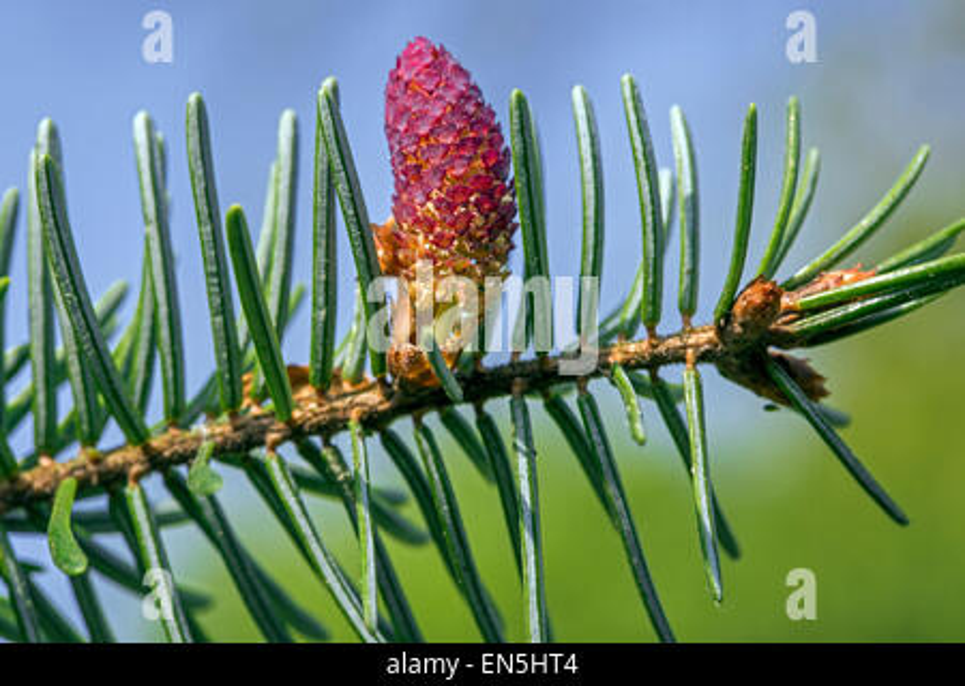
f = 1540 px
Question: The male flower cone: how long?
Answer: 23 mm

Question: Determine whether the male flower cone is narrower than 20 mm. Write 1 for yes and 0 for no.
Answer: 1

